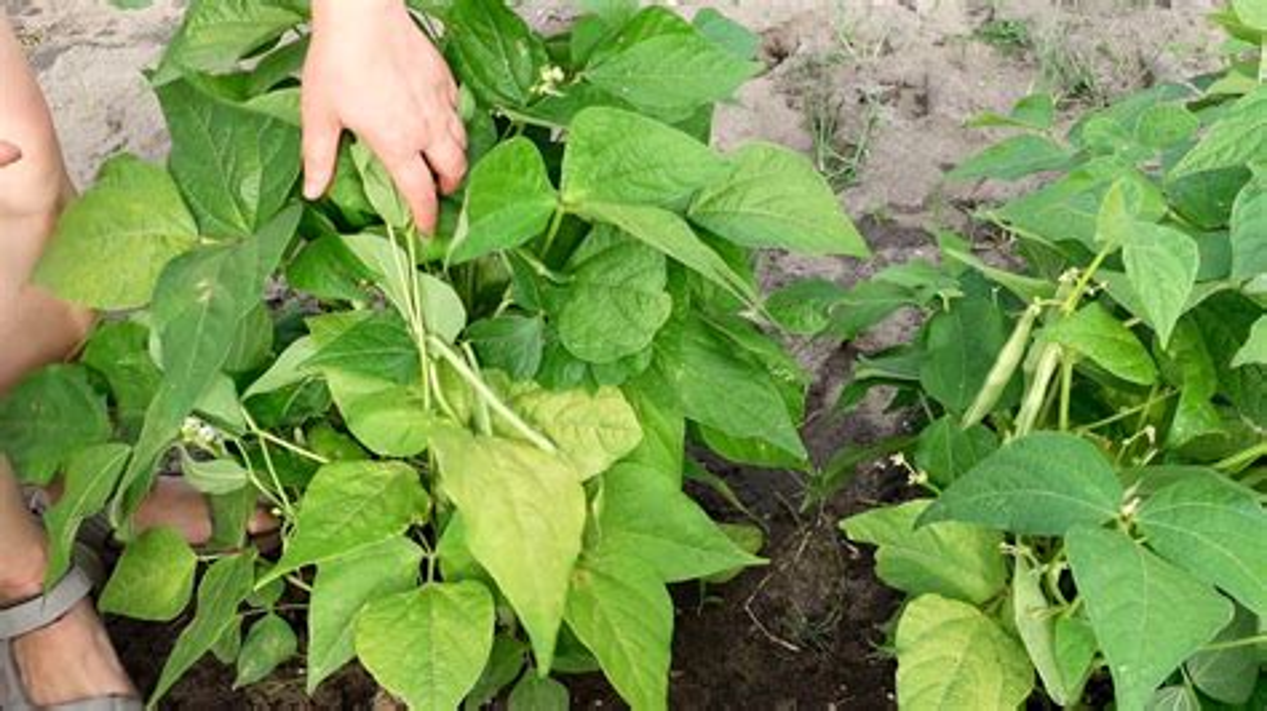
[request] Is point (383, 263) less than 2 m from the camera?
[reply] yes
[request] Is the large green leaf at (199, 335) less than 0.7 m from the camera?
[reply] no
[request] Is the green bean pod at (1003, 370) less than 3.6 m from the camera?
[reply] yes
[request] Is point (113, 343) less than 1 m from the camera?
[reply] no
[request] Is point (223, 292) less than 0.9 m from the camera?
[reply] no
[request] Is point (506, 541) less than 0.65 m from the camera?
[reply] no
